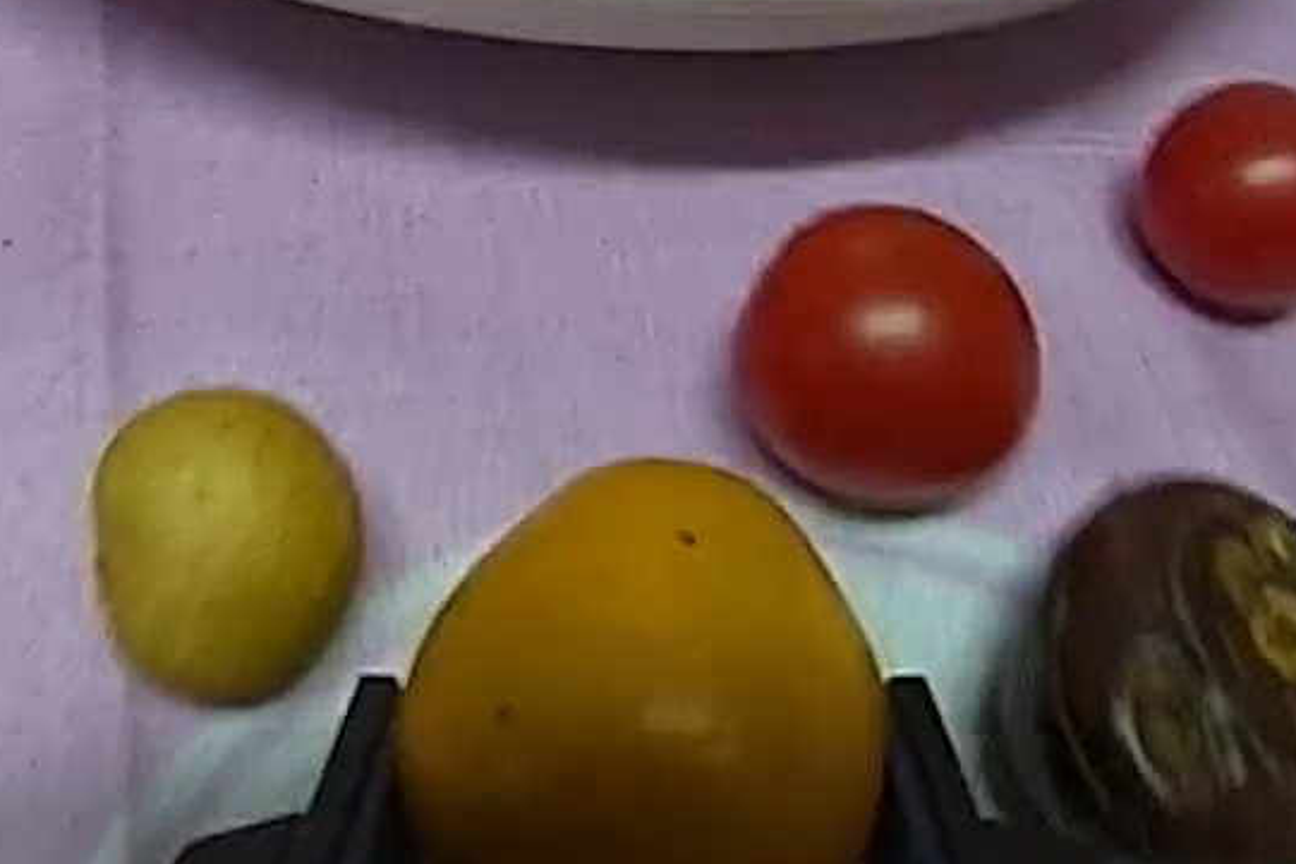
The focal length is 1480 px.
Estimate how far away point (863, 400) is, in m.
0.137
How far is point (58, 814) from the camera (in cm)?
12.2
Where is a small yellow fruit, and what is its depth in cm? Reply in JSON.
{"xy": [228, 532], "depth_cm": 11.9}
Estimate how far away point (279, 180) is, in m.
0.164
